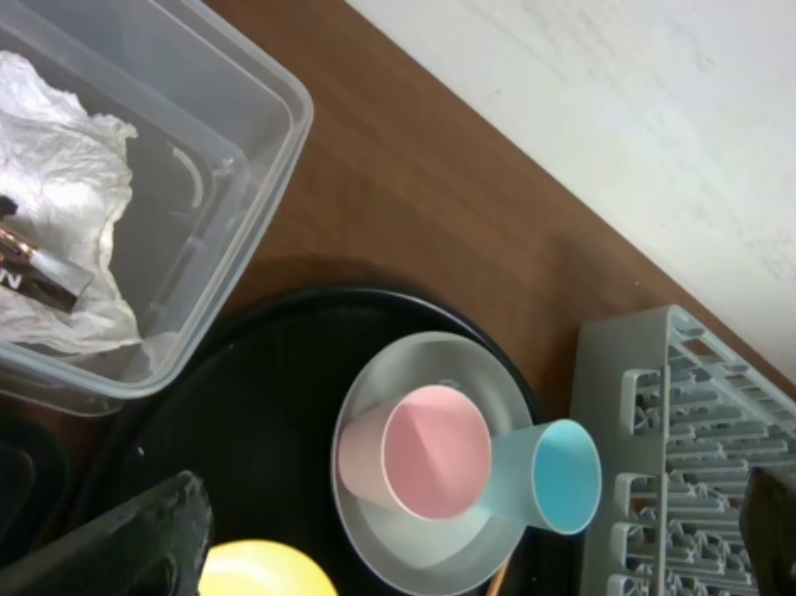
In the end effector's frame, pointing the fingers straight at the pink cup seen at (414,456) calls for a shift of 4 cm to the left and 16 cm down.
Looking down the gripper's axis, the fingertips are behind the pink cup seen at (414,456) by 19 cm.
